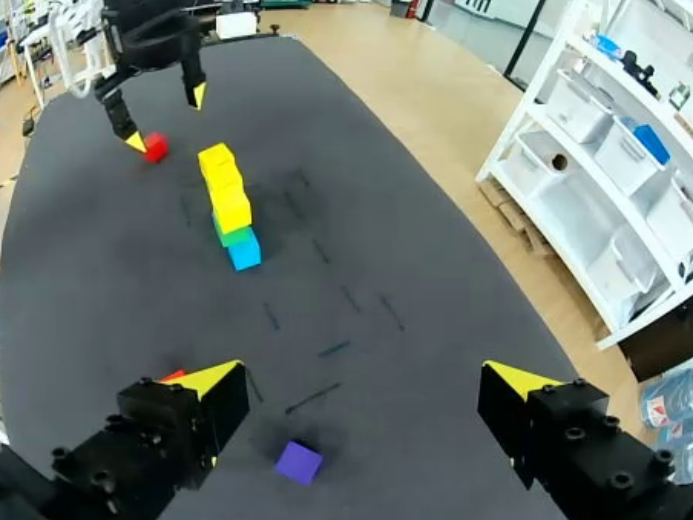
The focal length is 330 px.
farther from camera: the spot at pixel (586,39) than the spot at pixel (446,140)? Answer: nope
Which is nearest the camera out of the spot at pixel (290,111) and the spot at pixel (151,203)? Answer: The spot at pixel (151,203) is closest.
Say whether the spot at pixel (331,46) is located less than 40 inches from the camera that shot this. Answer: nope
